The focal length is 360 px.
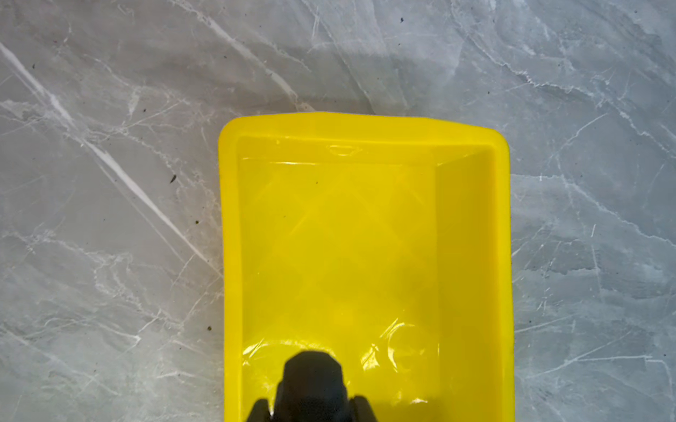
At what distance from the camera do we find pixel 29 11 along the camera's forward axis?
0.759 ft

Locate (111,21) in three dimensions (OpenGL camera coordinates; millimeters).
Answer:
(-160, 125, -245)

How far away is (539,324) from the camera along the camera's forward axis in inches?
13.11

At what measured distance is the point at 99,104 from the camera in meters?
0.241

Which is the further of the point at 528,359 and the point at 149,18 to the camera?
the point at 528,359

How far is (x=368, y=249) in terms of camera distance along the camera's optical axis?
28.5 centimetres

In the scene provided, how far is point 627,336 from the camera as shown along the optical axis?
359 mm

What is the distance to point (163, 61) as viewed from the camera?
253mm

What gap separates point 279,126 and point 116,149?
0.129 m

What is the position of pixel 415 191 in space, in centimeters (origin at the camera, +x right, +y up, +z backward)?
(6.2, 1.5, -29.7)

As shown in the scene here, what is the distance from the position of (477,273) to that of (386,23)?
0.656 ft

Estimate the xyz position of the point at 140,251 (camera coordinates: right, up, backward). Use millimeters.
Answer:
(-139, -27, -244)

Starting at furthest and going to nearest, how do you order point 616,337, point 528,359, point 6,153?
1. point 616,337
2. point 528,359
3. point 6,153

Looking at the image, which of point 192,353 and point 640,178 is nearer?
point 192,353

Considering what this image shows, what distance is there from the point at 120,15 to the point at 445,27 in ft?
0.843

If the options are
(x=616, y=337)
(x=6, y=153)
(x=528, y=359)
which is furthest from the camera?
(x=616, y=337)

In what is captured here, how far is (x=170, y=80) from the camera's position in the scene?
0.254 meters

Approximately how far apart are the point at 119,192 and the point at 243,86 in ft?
0.372

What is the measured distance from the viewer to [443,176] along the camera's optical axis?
0.290 meters

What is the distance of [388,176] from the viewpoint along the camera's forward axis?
291 millimetres

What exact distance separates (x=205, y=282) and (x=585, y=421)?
0.357 metres

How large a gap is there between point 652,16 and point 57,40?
53.2cm
